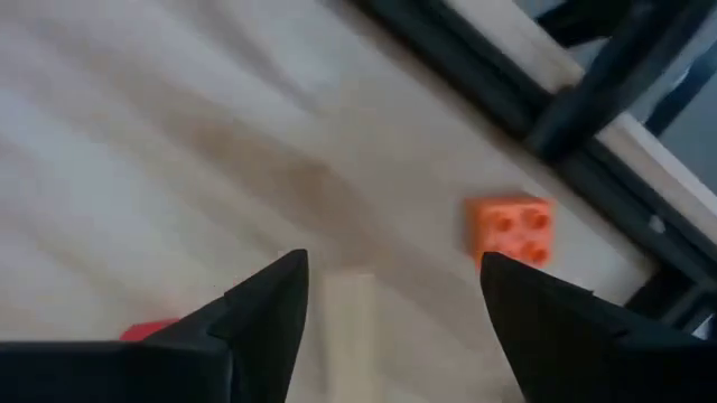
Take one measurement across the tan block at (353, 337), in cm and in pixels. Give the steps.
Real span ~ 2.8 cm
Endpoints: (324, 339), (377, 336)
Apparent span = sqrt((377 - 324)**2 + (339 - 336)**2) = 53 px
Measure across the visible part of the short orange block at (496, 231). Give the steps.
Real span ~ 4.1 cm
Endpoints: (464, 232), (553, 230)
Apparent span = sqrt((553 - 464)**2 + (232 - 230)**2) = 89 px
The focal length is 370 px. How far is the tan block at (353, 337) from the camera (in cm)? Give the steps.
Depth = focal length * real span / apparent span = 370 * 2.8 / 53 = 19.5 cm
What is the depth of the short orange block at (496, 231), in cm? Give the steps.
Depth = focal length * real span / apparent span = 370 * 4.1 / 89 = 17.0 cm
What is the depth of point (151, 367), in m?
0.041
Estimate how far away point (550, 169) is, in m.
0.183
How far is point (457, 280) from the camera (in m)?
0.192
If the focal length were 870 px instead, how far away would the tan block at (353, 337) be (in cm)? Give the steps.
Depth = focal length * real span / apparent span = 870 * 2.8 / 53 = 46.0 cm
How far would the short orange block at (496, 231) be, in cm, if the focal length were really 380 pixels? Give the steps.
Depth = focal length * real span / apparent span = 380 * 4.1 / 89 = 17.5 cm
